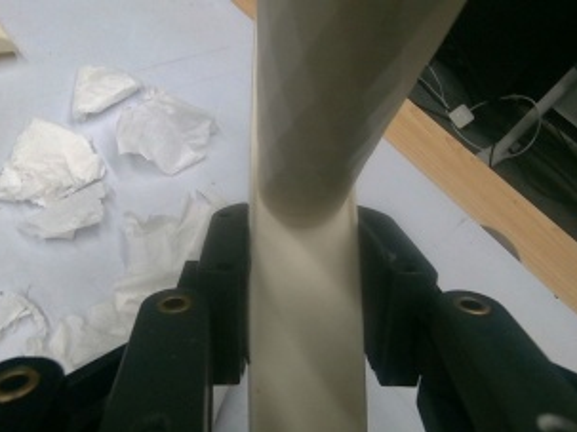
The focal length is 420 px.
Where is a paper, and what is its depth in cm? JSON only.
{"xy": [164, 128], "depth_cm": 28.9}
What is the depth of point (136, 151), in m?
0.273
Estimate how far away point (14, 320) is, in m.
0.198
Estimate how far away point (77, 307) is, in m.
0.208
